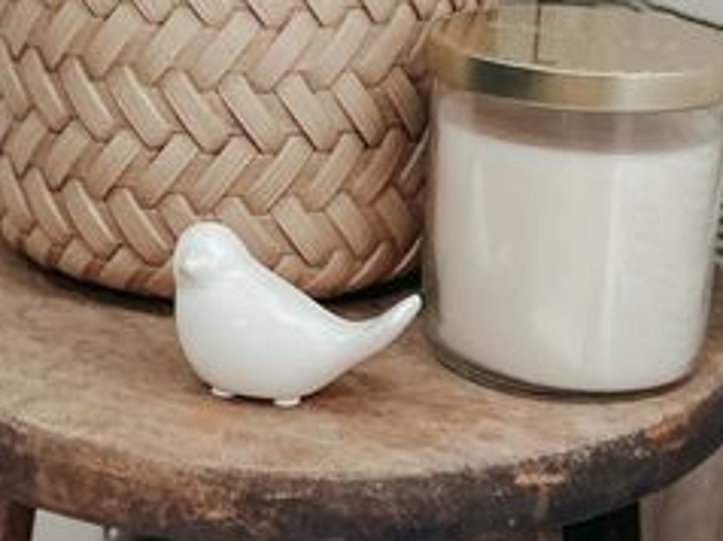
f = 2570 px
For a two-finger grasp, how wide is the glass candle jar at column 575, row 192, in millimetres? -> To grasp the glass candle jar at column 575, row 192, the gripper must open about 91 mm.
Tell me how far into the scene the woven basket planter at column 217, row 28 sits, measured from the camera. (Unit: millimetres) -> The camera is separated from the woven basket planter at column 217, row 28 by 832 mm.
